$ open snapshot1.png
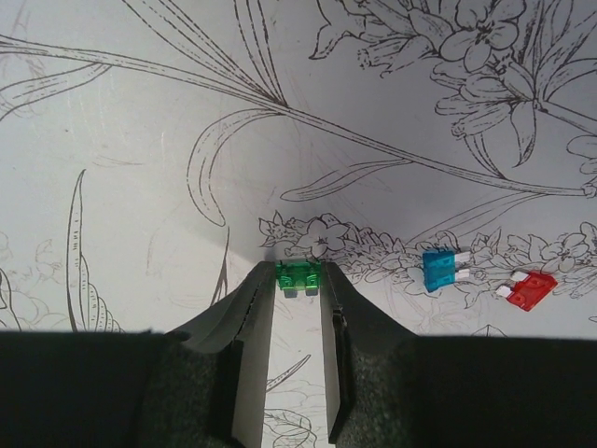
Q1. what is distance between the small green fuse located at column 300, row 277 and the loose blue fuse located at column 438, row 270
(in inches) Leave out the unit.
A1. 2.2

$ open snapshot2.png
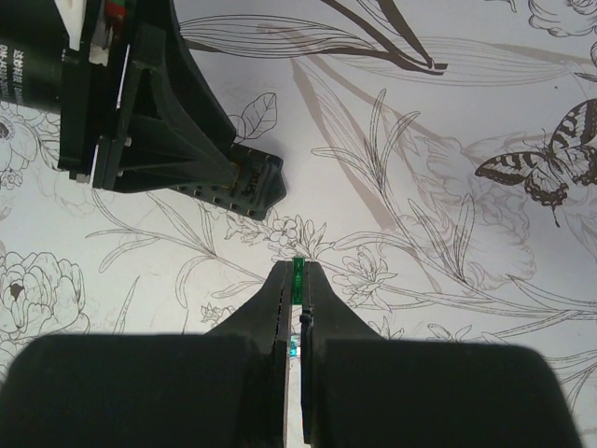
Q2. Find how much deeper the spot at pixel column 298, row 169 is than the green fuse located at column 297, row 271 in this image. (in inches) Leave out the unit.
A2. 6.3

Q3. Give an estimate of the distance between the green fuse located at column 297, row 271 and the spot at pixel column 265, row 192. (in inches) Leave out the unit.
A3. 5.9

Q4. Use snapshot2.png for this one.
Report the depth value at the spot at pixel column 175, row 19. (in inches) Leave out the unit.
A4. 7.7

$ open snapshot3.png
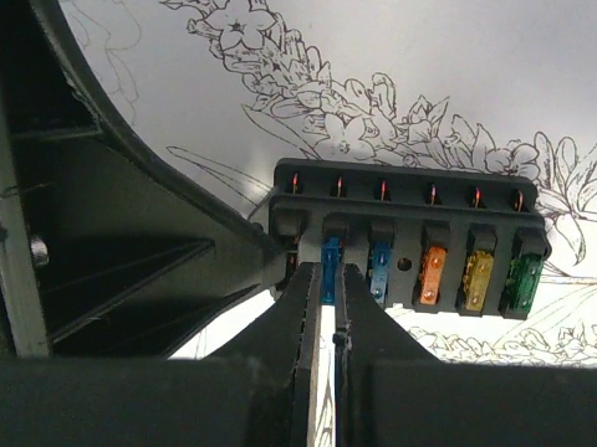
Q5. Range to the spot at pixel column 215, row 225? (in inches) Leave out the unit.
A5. 5.3

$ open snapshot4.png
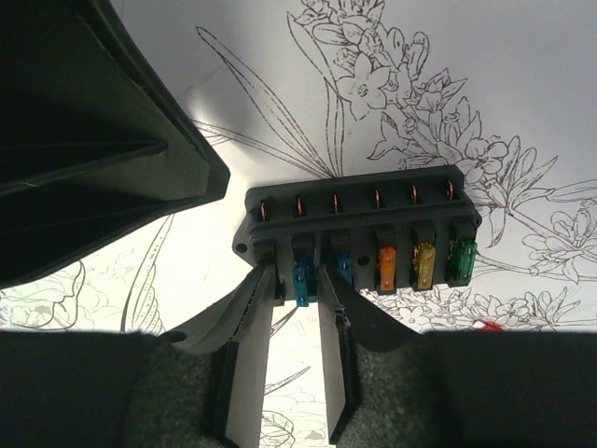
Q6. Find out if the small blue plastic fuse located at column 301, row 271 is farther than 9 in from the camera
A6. no

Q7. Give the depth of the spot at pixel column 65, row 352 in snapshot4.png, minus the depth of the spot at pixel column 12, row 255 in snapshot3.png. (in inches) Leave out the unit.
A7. -2.1

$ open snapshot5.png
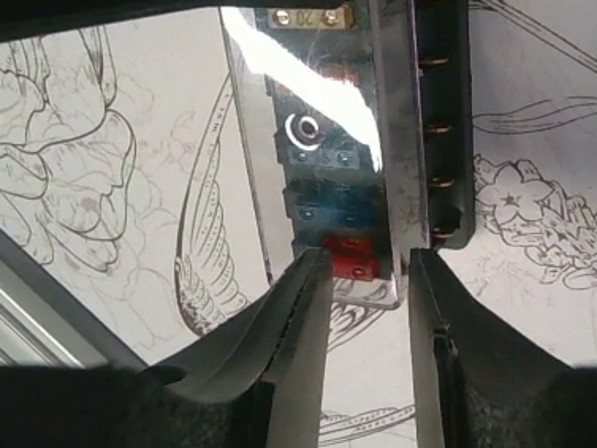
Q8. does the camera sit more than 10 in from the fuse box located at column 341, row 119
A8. no

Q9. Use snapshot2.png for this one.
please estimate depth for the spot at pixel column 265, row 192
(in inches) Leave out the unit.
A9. 10.7

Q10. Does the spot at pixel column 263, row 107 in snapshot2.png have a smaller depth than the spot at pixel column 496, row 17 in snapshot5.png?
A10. no

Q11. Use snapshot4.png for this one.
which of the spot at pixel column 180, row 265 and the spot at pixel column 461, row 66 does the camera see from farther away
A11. spot at pixel column 180, row 265

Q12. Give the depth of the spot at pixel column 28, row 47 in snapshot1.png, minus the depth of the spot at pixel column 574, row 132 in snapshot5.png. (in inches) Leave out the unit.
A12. -1.9

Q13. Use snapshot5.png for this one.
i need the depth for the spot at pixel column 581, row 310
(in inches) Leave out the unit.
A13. 6.8

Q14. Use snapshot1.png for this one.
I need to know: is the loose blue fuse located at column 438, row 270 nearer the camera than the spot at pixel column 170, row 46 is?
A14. no

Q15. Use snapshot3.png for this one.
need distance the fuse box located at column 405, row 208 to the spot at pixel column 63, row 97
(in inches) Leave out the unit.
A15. 4.1

